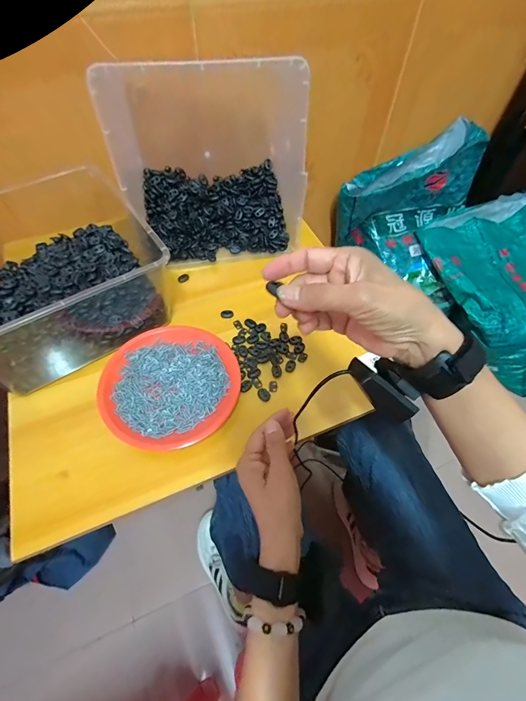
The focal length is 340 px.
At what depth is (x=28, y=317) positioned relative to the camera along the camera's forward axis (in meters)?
0.397

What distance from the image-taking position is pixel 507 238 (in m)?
1.001

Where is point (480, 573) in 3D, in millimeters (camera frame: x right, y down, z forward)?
(284, 290, 430)

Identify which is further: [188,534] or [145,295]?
[188,534]

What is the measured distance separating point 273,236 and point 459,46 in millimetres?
621

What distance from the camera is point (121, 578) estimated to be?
2.860 ft

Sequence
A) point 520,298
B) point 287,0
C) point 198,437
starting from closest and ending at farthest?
point 198,437, point 287,0, point 520,298

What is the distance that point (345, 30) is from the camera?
2.057 ft

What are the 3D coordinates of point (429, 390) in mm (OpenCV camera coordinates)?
(132, 31, 264)

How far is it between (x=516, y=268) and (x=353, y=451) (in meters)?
0.826

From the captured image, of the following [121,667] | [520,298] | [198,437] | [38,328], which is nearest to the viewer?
[198,437]

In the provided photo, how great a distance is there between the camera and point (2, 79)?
0.504 metres

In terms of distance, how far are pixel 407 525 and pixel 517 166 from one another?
104.8 cm

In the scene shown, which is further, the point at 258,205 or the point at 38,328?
the point at 258,205

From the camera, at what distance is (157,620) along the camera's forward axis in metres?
0.862

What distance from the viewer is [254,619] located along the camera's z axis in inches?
11.26

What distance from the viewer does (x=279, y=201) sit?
2.193 ft

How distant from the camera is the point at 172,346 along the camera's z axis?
527mm

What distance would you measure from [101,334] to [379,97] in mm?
760

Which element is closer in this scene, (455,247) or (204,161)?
(204,161)

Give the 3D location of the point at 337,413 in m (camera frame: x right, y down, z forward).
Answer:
(0.109, 0.093, 0.490)

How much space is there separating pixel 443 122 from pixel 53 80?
33.84 inches

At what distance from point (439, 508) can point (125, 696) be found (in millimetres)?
852
